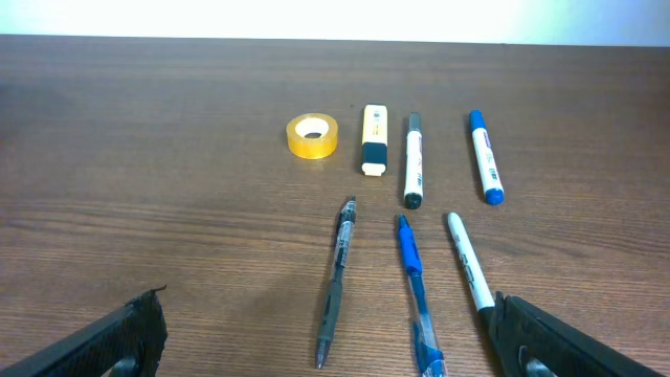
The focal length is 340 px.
the blue pen at (x=416, y=286)–the spot at (x=590, y=345) distance = 18.0 centimetres
camera depth of the black pen at (x=337, y=282) = 24.3 centimetres
can see the white pen = yes
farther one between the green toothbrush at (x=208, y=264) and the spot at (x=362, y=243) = can't see any green toothbrush
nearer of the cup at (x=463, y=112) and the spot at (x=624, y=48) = not in this picture
3D dist the table at (x=330, y=327) to the spot at (x=119, y=348) = 16.1 centimetres
